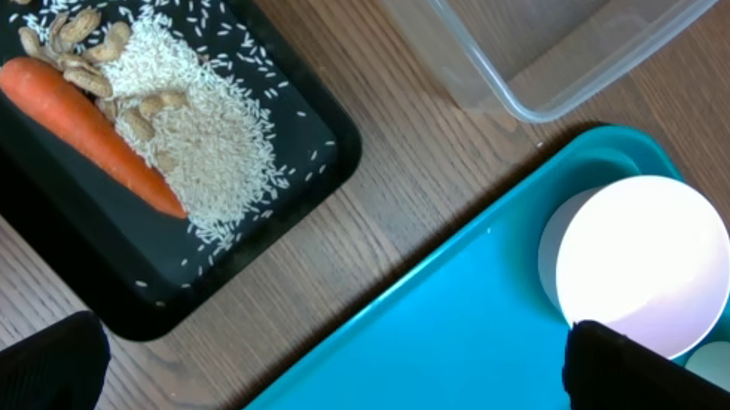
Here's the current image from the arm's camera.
A lid slides in horizontally and hides the cup only after hiding the carrot. From which side of the image does it enter: left or right?
A) left B) right
Answer:
A
Suppose the image is cut in two down the middle and only the right piece is saved. Is the cup in the saved piece?
A) no B) yes
Answer:
B
To centre the carrot by extending the frame, which side should I extend, left or right?
A) left B) right
Answer:
A
